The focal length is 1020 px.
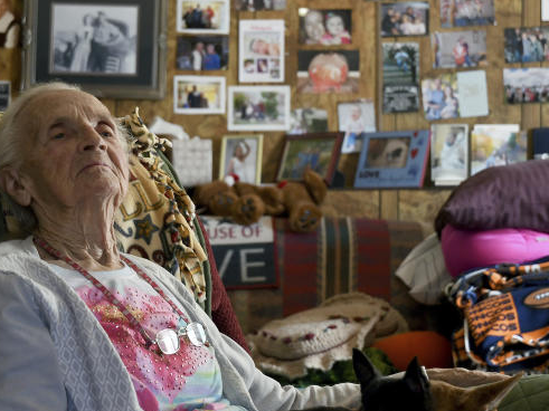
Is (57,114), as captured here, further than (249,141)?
No

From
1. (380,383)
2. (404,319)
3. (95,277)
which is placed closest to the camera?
(380,383)

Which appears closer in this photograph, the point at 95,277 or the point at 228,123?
the point at 95,277

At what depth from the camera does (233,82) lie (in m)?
3.94

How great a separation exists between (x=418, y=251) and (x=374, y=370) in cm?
206

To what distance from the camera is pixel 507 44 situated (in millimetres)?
3919

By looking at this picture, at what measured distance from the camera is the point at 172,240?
210 centimetres

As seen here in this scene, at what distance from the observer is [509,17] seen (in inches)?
155

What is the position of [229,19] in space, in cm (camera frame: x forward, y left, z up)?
(393, 17, 72)

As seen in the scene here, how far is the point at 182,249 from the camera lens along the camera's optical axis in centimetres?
208

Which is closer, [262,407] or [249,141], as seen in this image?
[262,407]

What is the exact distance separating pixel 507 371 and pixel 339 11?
1655 millimetres

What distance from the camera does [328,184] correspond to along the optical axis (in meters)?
3.91

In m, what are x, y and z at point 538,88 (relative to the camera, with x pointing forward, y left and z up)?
(3.91, -0.99, 0.44)

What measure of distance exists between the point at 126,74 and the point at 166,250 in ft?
6.35

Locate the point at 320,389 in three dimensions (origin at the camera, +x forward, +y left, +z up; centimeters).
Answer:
(201, -9, -36)

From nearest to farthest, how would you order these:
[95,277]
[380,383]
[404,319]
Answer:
1. [380,383]
2. [95,277]
3. [404,319]

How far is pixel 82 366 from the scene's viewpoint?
158cm

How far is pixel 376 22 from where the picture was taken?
3.93 metres

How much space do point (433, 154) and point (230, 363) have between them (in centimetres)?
218

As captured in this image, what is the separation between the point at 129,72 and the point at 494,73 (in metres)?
1.39

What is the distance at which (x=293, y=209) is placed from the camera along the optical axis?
3.59 meters

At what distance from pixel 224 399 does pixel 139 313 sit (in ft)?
0.77
